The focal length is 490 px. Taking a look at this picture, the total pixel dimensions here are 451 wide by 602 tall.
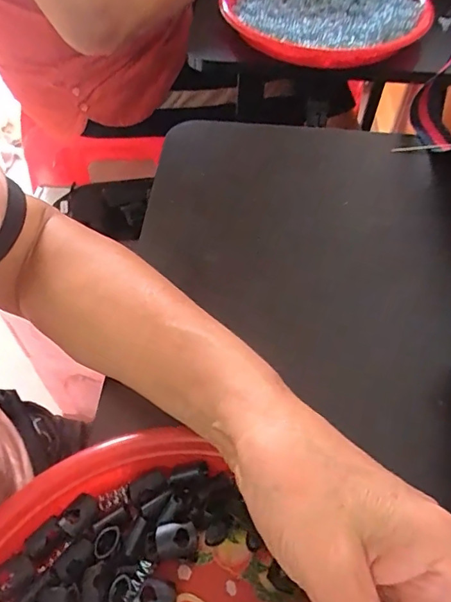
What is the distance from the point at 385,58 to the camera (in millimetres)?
528

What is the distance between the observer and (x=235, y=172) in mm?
422

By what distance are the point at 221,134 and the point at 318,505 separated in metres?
0.354

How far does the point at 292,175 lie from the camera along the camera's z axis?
16.50 inches

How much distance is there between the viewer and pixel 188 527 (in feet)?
0.816

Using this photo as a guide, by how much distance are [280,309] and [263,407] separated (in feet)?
0.593

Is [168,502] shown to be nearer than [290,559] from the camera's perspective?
No

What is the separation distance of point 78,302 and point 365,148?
0.973ft

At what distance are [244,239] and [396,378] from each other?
0.546 feet

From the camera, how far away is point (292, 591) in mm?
249

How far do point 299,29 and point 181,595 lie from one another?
1.801ft

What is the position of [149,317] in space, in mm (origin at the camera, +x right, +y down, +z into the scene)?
(-40, 8, 260)

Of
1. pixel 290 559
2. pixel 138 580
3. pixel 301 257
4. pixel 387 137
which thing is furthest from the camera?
pixel 387 137

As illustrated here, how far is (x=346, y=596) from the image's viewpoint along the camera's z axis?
171 millimetres

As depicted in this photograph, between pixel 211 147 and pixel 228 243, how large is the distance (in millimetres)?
111

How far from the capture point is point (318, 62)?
1.715 feet

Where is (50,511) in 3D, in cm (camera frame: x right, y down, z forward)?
(-8.9, 10.6, 25.4)

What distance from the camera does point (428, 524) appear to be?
17.9cm

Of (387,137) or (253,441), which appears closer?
(253,441)

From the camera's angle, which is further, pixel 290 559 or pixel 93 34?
pixel 93 34

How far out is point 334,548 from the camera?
6.87 inches

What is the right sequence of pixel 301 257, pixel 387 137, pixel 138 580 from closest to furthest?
pixel 138 580 → pixel 301 257 → pixel 387 137

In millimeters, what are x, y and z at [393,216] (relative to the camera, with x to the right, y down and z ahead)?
(137, -70, 398)
